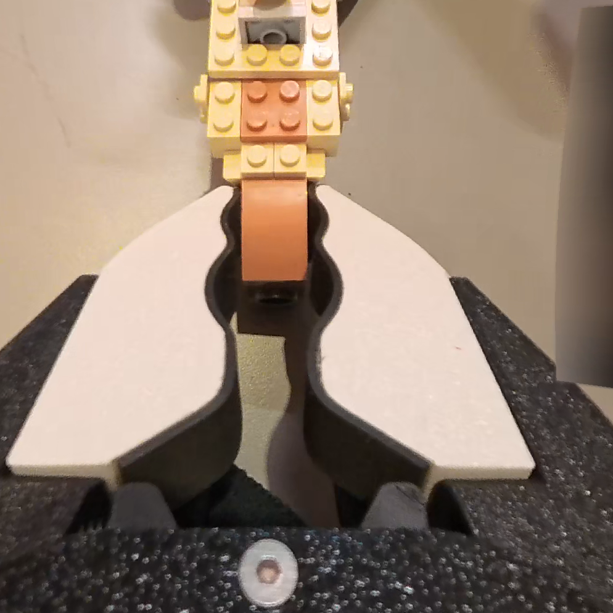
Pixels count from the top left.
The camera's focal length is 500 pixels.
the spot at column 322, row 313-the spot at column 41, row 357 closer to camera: the spot at column 41, row 357
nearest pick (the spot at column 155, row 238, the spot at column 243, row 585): the spot at column 243, row 585
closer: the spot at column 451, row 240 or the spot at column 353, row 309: the spot at column 353, row 309
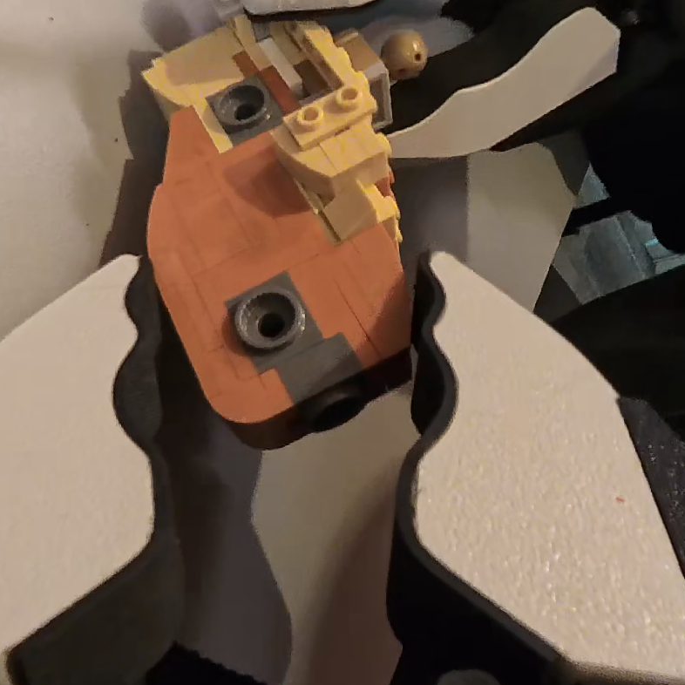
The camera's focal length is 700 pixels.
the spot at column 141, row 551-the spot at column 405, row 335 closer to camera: the spot at column 141, row 551
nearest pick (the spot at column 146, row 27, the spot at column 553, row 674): the spot at column 553, row 674
